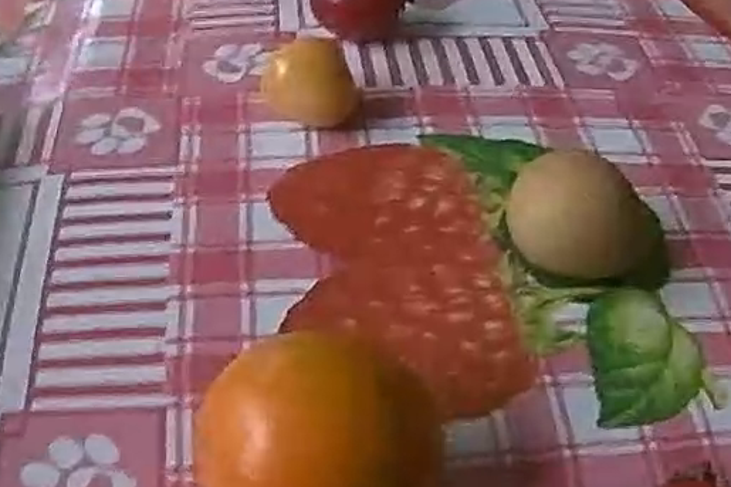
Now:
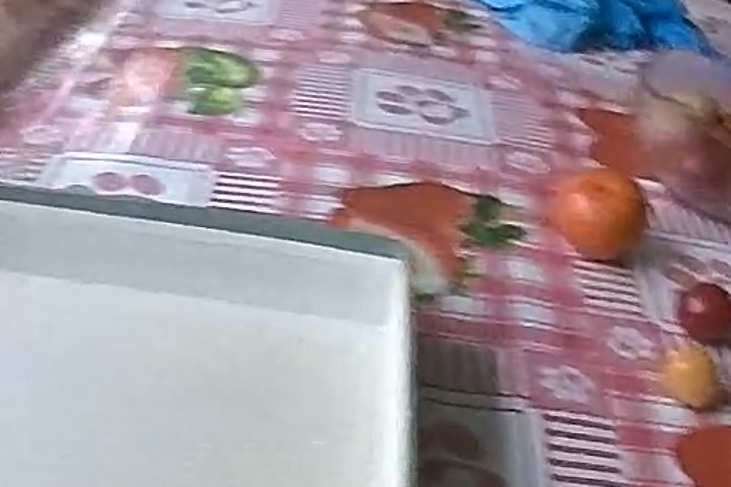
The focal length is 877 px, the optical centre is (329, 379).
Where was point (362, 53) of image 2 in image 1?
out of view
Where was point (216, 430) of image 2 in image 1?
out of view
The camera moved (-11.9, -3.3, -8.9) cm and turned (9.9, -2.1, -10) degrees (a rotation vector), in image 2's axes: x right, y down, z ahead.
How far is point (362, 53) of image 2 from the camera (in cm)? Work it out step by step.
Match in image 1: out of view, so can't triangulate
Depth ~ 48.6 cm
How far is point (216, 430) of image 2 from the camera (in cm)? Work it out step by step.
Match in image 1: out of view, so can't triangulate
Depth ~ 26.5 cm
